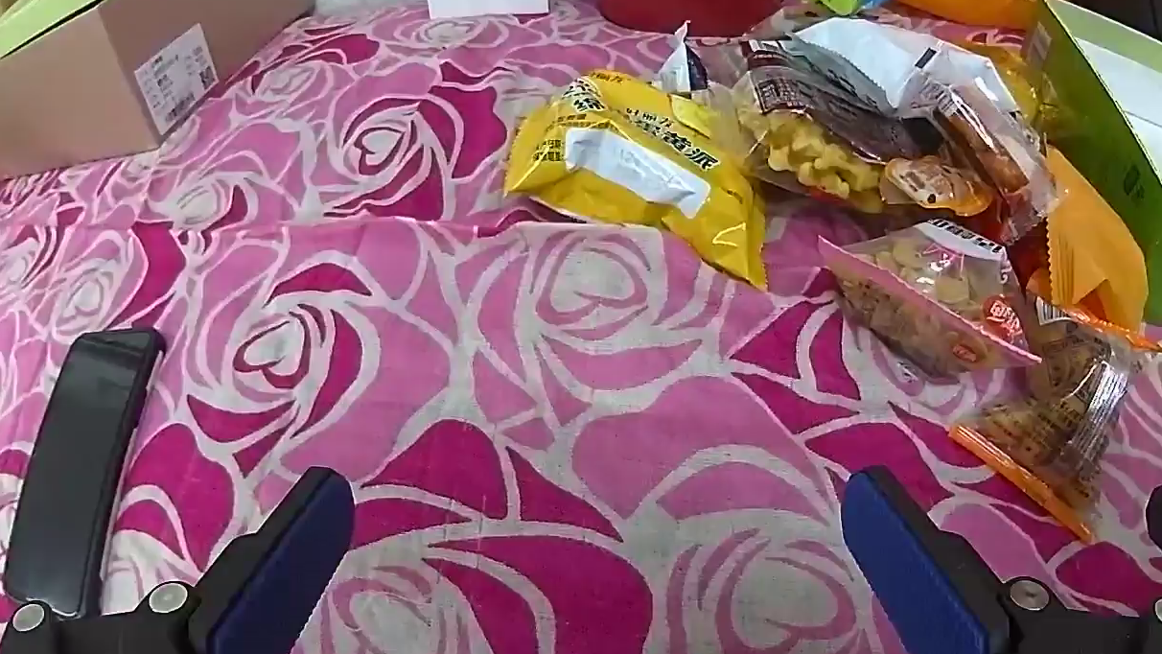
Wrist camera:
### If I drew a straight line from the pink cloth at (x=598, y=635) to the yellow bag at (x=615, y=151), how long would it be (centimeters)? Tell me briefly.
From the pink cloth at (x=598, y=635) to the yellow bag at (x=615, y=151) it is 15.8 cm.

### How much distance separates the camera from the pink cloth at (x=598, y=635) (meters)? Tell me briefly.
Seen from the camera, the pink cloth at (x=598, y=635) lies at a depth of 0.141 m.

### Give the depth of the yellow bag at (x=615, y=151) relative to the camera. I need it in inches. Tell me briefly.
Along the camera's viewing axis, the yellow bag at (x=615, y=151) is 8.2 in out.

